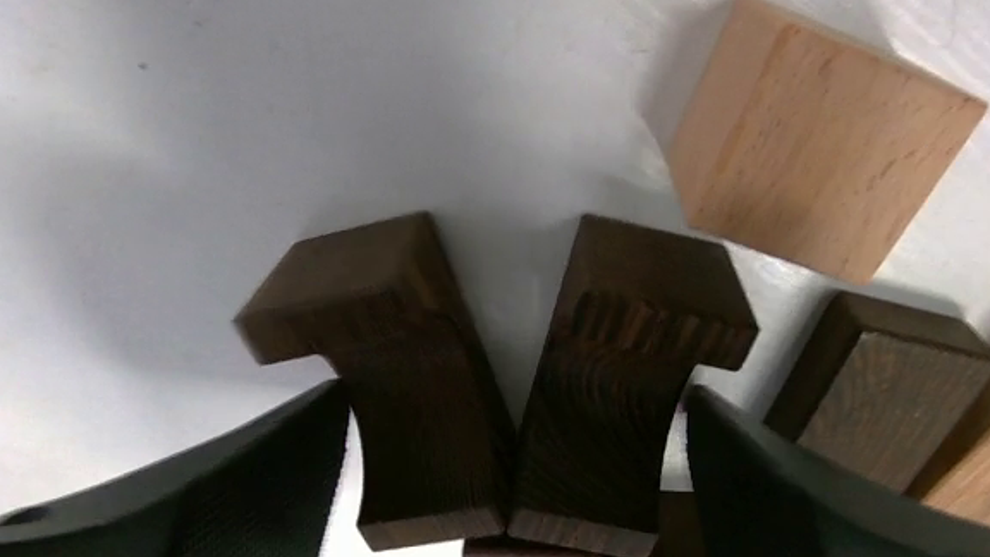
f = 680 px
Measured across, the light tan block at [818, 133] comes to 3.8 cm.
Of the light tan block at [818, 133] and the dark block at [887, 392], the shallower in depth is the light tan block.
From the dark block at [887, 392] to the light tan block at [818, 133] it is 6.4 cm.
